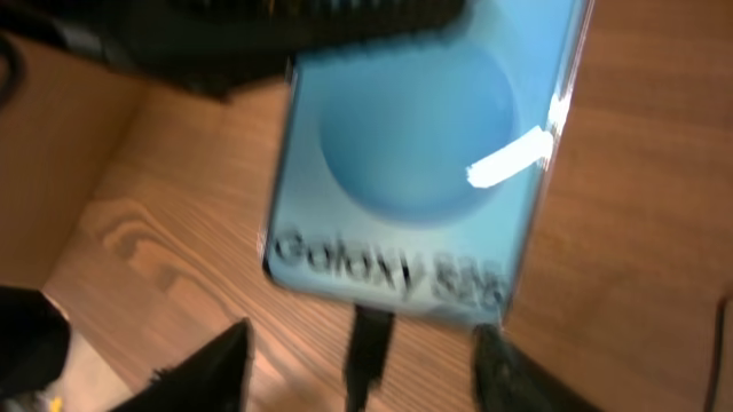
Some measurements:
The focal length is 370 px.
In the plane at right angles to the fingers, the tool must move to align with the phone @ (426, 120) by 1 in to the right and 2 in up.
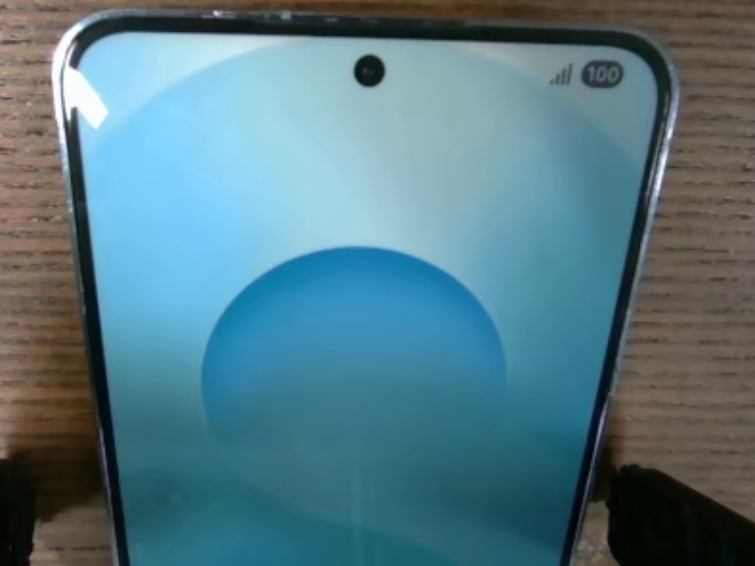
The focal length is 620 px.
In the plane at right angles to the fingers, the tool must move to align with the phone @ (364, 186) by 0 in to the right and 2 in up.
